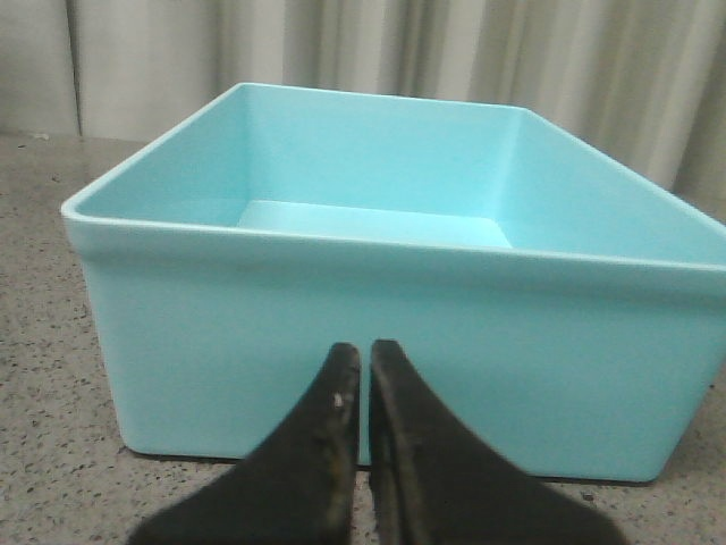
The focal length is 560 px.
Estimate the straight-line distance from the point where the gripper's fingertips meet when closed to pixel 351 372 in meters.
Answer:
0.024

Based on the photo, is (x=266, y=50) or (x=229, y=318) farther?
(x=266, y=50)

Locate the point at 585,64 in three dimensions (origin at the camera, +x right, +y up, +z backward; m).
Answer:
(0.239, 0.199, -0.606)

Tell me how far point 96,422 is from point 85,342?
0.066 meters

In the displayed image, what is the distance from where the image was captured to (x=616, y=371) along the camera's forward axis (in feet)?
0.664

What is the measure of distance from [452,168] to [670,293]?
306mm

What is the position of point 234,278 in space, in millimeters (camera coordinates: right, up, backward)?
(-42, -10, -183)

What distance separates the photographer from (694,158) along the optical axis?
669mm

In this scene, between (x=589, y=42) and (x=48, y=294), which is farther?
(x=589, y=42)

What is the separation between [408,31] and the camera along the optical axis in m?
0.626

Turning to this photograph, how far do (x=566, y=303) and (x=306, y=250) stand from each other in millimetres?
89

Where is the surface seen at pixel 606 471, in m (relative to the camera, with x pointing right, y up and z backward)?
(0.098, -0.090, -0.229)

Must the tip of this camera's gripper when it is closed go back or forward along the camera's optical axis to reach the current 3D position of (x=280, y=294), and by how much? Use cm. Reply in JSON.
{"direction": "forward", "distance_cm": 7.0}

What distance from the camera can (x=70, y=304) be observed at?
0.325 metres

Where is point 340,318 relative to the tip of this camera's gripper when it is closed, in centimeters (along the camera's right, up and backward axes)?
(-0.7, 1.0, -7.5)

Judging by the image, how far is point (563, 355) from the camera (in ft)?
0.653

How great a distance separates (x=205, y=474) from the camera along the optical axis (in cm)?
22.0

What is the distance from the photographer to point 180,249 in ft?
0.584

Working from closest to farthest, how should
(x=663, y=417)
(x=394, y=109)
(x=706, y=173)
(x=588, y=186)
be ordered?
1. (x=663, y=417)
2. (x=588, y=186)
3. (x=394, y=109)
4. (x=706, y=173)

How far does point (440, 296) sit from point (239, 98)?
30.6cm

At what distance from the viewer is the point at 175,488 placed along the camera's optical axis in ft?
0.697

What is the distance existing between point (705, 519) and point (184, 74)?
60.6cm

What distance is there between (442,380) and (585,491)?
0.083m

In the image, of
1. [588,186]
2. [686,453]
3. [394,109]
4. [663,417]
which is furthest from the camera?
[394,109]

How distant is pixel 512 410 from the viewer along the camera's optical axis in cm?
21.1

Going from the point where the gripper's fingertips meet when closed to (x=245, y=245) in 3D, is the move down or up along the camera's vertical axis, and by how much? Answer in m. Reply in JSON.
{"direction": "up", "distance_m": 0.034}
